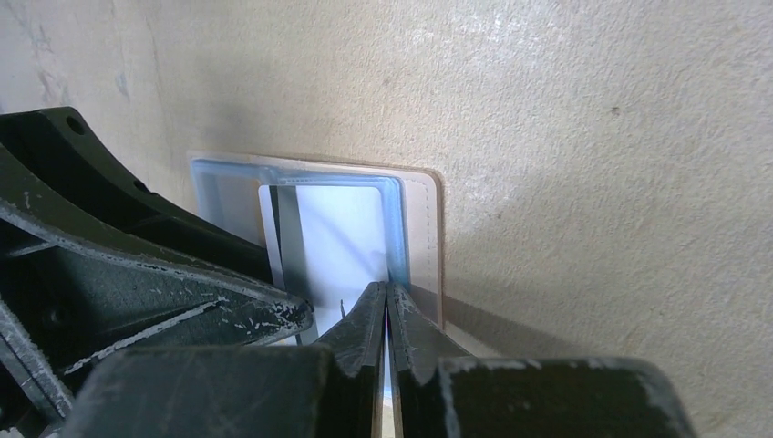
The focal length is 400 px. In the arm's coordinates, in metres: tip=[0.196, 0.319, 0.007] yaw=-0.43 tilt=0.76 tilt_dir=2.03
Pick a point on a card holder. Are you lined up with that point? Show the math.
Card holder: pixel (422, 229)
Spot straight below the gripper: (401, 285)
Gap right in the image ≈ 0.010 m
Gap up in the image ≈ 0.027 m
Image right, in the arm's axes = (cos(yaw), sin(yaw)) = (cos(-0.43), sin(-0.43)) = (0.909, -0.417)
Image up, in the arm's axes = (-sin(yaw), cos(yaw)) = (0.417, 0.909)
Move = gap right × image right + gap up × image up = 0.010 × (0.909, -0.417) + 0.027 × (0.417, 0.909) = (0.020, 0.020) m
Goal = tip + move = (0.196, 0.319) + (0.020, 0.020) = (0.216, 0.339) m
Length of the move = √(0.020² + 0.020²) = 0.028 m
Lined up (within 0.02 m)? 0.028 ≥ 0.02, so no
